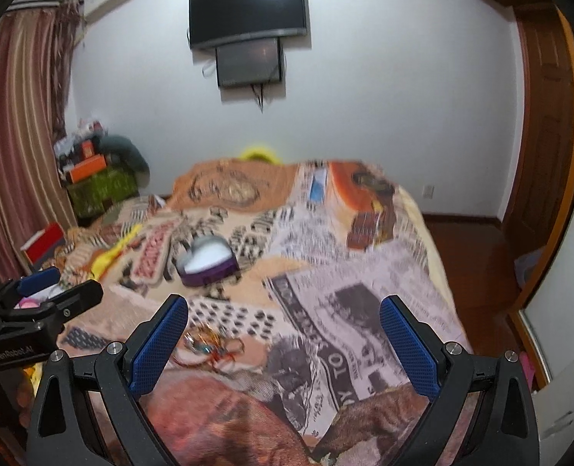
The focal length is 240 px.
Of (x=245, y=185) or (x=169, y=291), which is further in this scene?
(x=245, y=185)

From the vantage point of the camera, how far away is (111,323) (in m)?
0.262

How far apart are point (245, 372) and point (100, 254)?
34.39 inches

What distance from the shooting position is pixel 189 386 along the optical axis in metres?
0.169

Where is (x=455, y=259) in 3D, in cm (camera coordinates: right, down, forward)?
(112.1, 17.7, 127.5)

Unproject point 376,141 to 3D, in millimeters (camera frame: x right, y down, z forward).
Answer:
(586, -594, 1390)

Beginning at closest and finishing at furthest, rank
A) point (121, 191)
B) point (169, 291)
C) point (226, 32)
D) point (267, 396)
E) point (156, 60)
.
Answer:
point (267, 396)
point (169, 291)
point (226, 32)
point (156, 60)
point (121, 191)

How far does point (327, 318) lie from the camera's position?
28.7cm

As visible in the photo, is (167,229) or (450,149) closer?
(167,229)

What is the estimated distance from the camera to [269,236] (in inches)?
18.44

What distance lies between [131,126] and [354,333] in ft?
6.445

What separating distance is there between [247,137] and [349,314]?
4.629 feet

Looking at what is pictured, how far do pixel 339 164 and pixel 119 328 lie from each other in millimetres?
826

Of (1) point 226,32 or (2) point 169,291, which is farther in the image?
(1) point 226,32

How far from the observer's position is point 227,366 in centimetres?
20.1

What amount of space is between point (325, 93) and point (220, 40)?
0.741 meters

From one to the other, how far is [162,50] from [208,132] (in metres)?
0.749

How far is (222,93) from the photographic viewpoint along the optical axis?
129.8 centimetres

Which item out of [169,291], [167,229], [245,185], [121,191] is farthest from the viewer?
[121,191]

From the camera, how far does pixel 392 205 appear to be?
2.113 feet

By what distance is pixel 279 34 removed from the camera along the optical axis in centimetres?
101.2

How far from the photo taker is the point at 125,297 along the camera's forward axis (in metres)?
0.314

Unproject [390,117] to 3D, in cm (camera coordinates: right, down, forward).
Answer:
(66.7, -73.7, 129.1)
